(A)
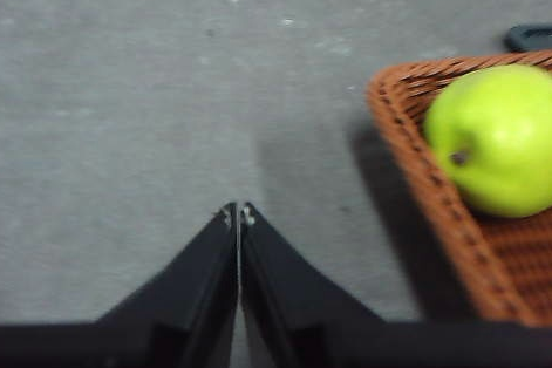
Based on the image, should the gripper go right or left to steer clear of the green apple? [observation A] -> Left
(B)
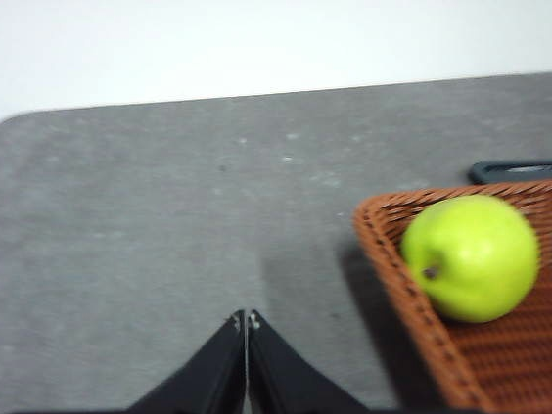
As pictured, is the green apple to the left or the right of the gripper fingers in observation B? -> Right
